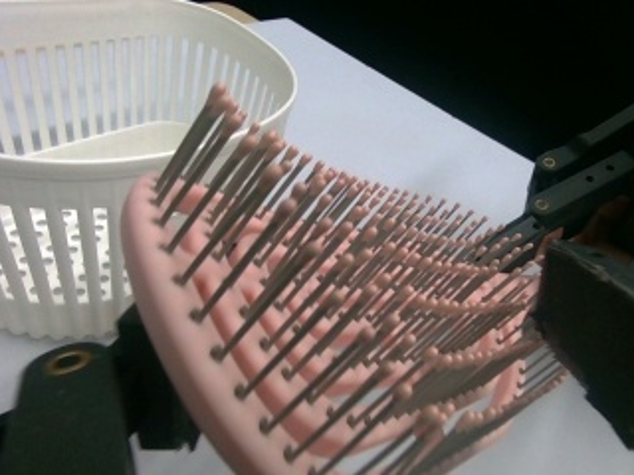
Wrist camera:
Query: is pixel x=214, y=64 nearer to camera compared to pixel x=0, y=392
(Y/N)
Result: N
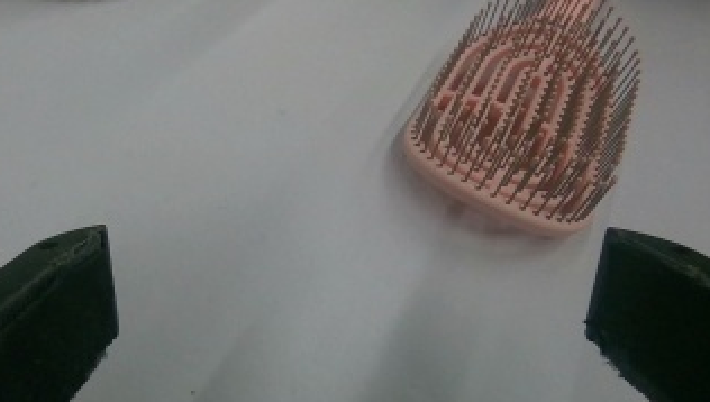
Query: is pixel x=410, y=225 nearer to camera compared to pixel x=542, y=108
(Y/N)
Result: Y
